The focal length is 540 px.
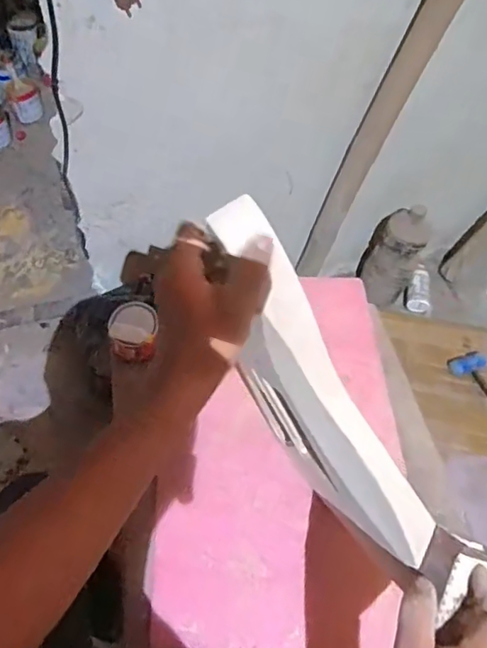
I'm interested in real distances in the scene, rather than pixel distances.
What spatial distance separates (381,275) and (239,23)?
665mm

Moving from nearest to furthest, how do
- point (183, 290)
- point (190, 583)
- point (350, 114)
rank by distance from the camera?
point (183, 290), point (190, 583), point (350, 114)

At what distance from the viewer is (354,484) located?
1.702ft

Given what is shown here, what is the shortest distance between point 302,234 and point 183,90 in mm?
485

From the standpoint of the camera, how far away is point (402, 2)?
80.8 centimetres

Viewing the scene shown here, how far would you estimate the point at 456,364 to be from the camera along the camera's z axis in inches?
50.83

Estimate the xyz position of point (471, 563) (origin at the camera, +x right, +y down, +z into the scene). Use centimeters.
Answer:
(17.0, 18.0, 46.6)

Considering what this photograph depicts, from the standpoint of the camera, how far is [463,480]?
1227 millimetres

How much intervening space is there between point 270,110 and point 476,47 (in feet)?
1.249

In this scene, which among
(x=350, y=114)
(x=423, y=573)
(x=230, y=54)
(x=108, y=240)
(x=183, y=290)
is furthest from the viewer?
(x=108, y=240)

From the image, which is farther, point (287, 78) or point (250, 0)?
point (287, 78)

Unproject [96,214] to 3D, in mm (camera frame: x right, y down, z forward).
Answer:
(-291, -218, 1006)

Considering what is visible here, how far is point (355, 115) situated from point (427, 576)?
76.0cm

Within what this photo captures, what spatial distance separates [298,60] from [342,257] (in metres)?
0.509

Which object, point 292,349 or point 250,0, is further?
point 250,0

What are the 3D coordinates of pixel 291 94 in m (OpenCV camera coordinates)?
(0.080, -0.395, 0.895)

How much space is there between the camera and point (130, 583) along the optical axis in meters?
0.671

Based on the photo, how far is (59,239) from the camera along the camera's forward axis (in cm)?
142.1

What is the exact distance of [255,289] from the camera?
1.289 ft

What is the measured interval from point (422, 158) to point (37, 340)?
95.0cm

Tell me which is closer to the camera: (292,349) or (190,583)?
(292,349)

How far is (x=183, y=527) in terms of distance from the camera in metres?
0.711

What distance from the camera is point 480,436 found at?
1249mm
